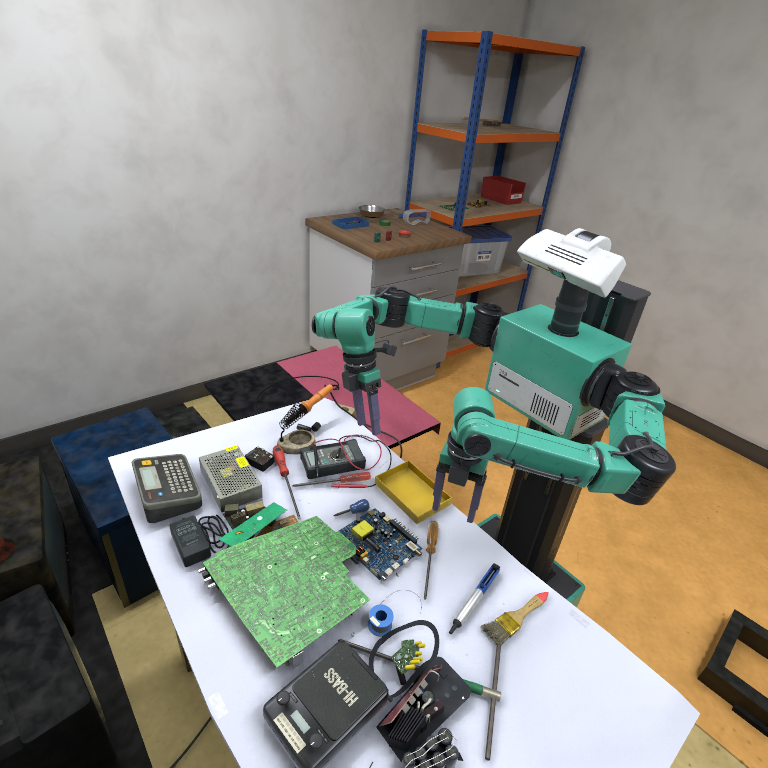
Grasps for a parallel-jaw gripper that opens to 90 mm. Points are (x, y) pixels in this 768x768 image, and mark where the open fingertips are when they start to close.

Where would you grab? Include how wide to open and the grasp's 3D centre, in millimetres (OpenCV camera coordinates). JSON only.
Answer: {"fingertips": [[269, 705], [296, 700]], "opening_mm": 41, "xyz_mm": [-155, 492, 782]}

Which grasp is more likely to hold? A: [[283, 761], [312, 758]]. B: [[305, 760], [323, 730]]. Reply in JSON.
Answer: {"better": "B", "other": "finger_hits_object"}

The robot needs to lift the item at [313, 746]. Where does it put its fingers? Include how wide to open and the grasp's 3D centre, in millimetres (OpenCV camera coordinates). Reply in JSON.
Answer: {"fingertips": [[302, 746], [329, 744]], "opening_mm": 40, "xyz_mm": [-99, 526, 737]}

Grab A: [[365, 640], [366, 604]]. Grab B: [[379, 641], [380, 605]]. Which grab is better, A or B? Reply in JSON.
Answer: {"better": "B", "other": "slips"}

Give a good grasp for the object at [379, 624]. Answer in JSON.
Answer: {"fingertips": [[363, 620], [397, 625]]}

